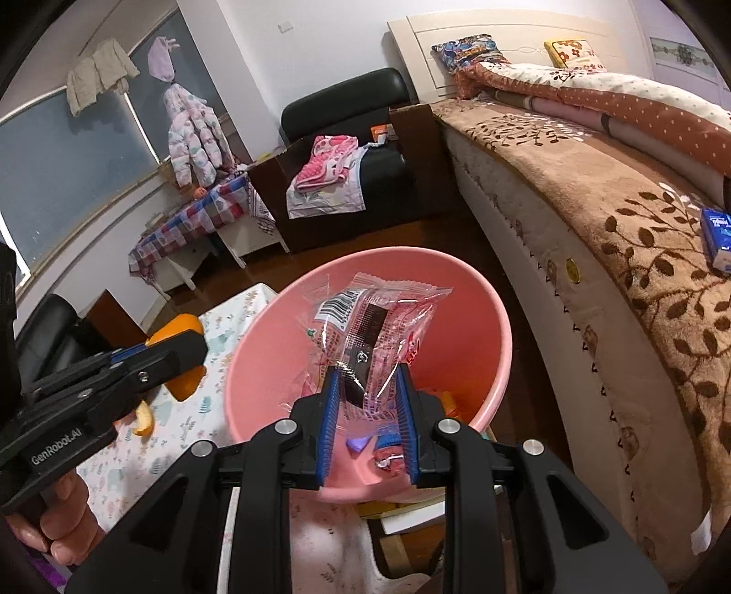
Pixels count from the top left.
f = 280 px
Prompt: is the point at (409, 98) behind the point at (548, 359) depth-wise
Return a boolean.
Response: true

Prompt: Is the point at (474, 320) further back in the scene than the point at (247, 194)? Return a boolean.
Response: false

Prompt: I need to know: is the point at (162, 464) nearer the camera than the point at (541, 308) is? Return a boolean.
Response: true

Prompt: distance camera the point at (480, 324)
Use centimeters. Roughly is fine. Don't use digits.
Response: twenty centimetres

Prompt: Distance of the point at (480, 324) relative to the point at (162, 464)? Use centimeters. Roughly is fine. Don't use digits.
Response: thirty-five centimetres

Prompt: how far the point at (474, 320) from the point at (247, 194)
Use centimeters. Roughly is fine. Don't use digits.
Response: one hundred forty centimetres

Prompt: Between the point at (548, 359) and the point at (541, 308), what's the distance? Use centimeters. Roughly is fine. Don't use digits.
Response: eleven centimetres

